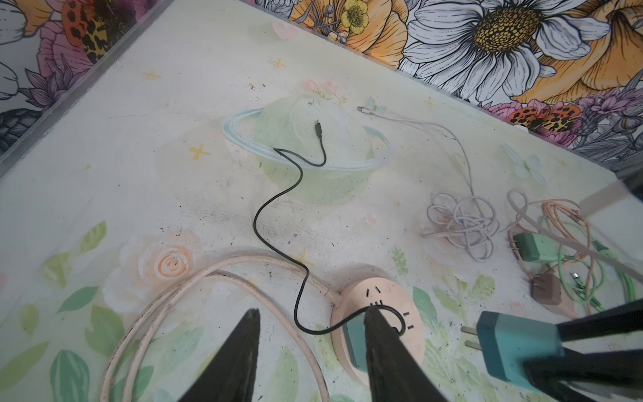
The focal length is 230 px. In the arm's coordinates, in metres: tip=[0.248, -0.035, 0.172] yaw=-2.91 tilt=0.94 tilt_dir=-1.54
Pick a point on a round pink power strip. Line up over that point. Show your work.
Round pink power strip: at (373, 290)
Going straight down, the gripper lands at: (274, 315)
Offset right in the picture ≈ 0.109 m
Offset up in the picture ≈ 0.022 m
Picture right, in the arm's axes = (cos(yaw), sin(yaw)) = (cos(-2.91), sin(-2.91)) = (-0.973, -0.230)
Picture up, in the arm's axes = (-sin(yaw), cos(yaw)) = (0.230, -0.973)
Move = offset right × picture right + offset up × picture up = 0.109 × (-0.973, -0.230) + 0.022 × (0.230, -0.973) = (-0.101, -0.046) m
Goal = tip + move = (0.248, -0.035) + (-0.101, -0.046) = (0.147, -0.081) m
Length of the move = √((-0.101)² + (-0.046)²) = 0.111 m
Lined up before the move (within 0.02 m)? 0.111 ≥ 0.02, so no
